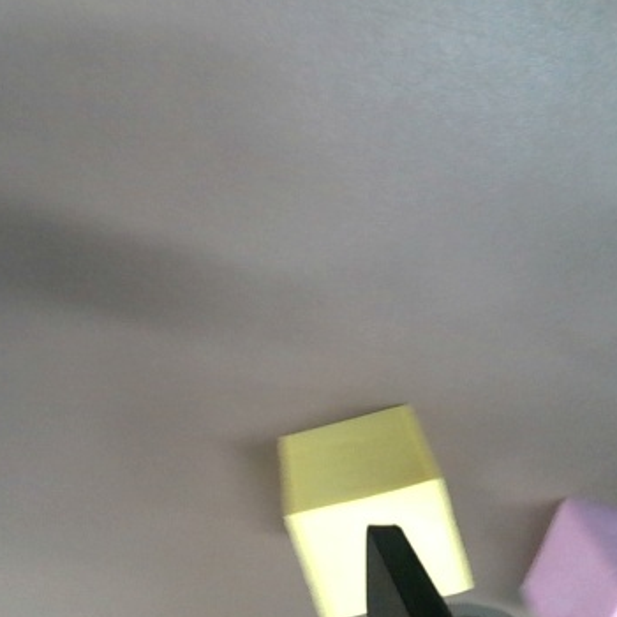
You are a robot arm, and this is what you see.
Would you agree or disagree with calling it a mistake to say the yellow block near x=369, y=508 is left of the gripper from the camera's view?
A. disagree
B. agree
B

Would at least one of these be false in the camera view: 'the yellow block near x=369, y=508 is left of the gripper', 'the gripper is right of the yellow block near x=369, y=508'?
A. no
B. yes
B

